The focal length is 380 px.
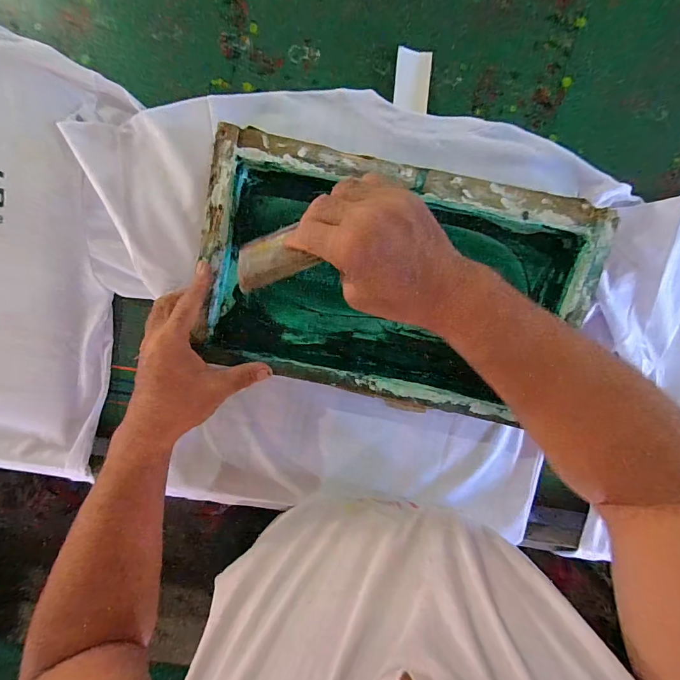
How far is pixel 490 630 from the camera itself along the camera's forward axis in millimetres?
243

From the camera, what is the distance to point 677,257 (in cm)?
43.3

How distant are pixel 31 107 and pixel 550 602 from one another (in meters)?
0.664

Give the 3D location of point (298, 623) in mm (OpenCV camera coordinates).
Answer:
(-31, 205, 256)

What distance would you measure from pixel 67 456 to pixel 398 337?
43.3 cm

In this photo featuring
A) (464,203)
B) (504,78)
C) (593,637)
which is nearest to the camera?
(593,637)

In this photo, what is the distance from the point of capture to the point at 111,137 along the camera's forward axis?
1.356 ft

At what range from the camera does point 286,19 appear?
422 mm

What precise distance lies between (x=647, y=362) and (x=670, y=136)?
0.828ft

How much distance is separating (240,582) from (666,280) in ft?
1.766

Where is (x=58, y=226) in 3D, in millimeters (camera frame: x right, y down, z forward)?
(-322, -126, 418)

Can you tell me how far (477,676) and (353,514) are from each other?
18.0 cm

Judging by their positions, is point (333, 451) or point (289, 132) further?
point (333, 451)

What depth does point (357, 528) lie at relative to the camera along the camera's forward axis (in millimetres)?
352

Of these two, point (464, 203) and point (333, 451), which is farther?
point (333, 451)

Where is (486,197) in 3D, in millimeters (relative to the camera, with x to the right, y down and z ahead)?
(142, -139, 389)

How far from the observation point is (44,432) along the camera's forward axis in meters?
0.448

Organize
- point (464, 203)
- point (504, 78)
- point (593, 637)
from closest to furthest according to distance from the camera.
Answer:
point (593, 637) < point (464, 203) < point (504, 78)

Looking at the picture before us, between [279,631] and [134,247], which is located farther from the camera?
[134,247]

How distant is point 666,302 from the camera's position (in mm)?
450

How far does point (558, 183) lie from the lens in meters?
0.430

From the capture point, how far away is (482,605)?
0.264 meters

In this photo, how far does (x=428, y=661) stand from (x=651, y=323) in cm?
43.9
